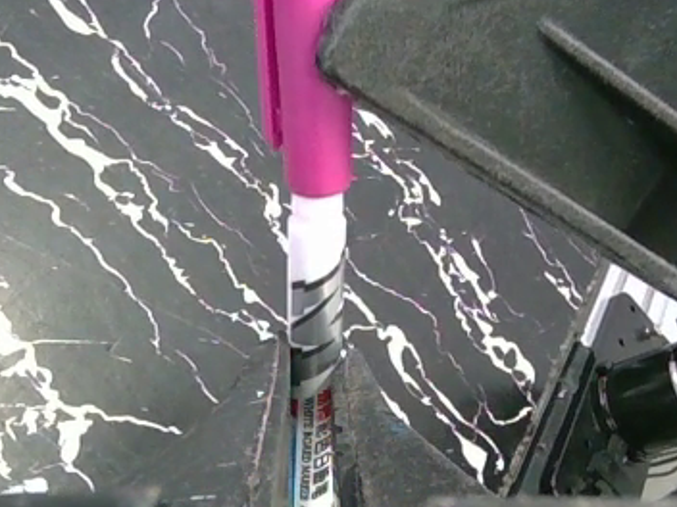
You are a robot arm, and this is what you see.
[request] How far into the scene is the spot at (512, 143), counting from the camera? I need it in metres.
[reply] 0.124 m
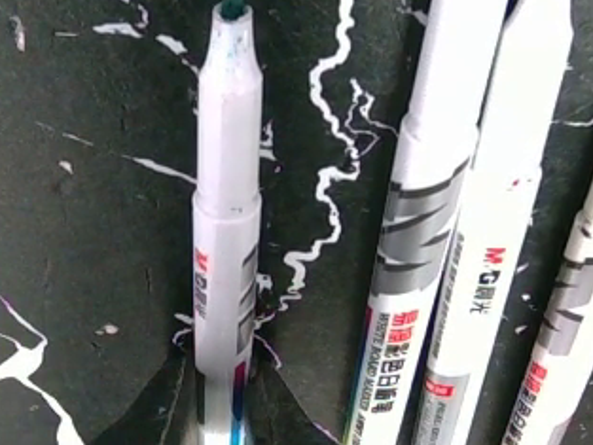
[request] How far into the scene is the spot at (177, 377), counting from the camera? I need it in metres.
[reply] 0.123 m
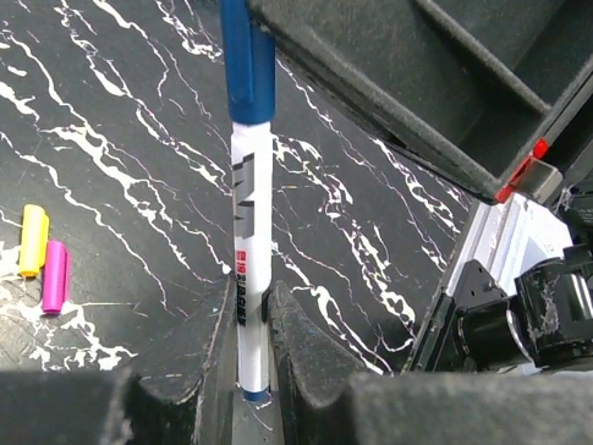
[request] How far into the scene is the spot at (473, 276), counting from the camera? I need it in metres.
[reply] 0.541 m
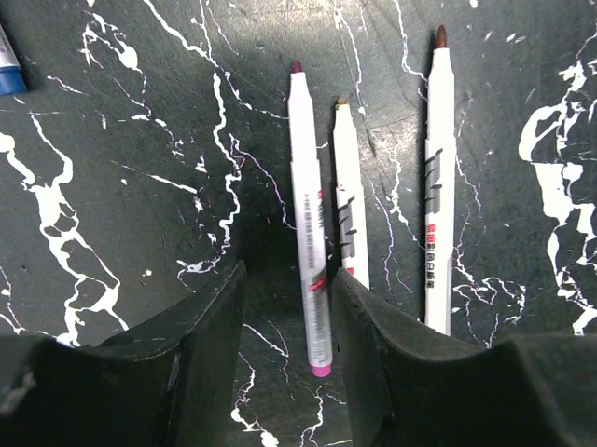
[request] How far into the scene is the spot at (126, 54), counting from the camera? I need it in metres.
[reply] 0.118 m
